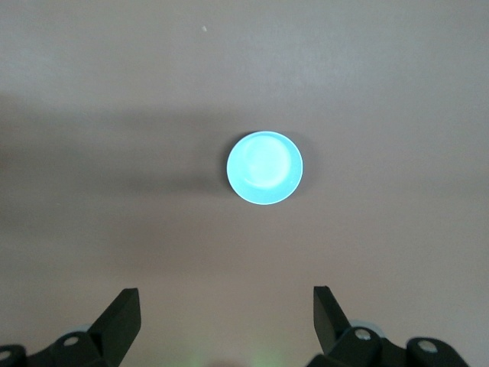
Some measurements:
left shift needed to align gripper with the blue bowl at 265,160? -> No
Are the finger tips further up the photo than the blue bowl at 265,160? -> No
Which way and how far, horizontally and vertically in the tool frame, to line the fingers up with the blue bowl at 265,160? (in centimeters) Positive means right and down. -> [4.6, -6.2]
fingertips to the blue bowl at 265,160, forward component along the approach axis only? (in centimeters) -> 34.1
